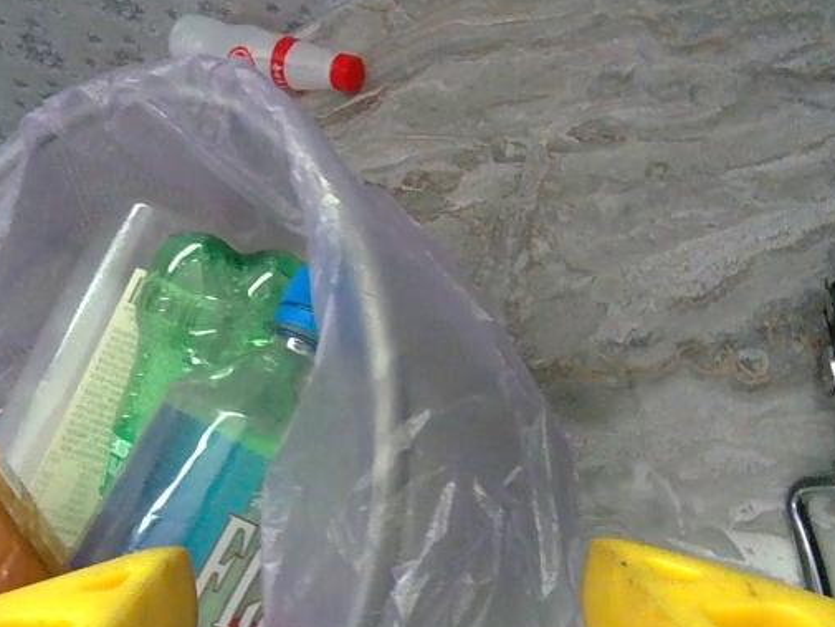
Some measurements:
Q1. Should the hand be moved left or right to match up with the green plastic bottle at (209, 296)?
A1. left

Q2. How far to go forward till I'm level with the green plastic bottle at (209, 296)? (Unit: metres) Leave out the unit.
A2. 0.127

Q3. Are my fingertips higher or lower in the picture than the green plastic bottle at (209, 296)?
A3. lower

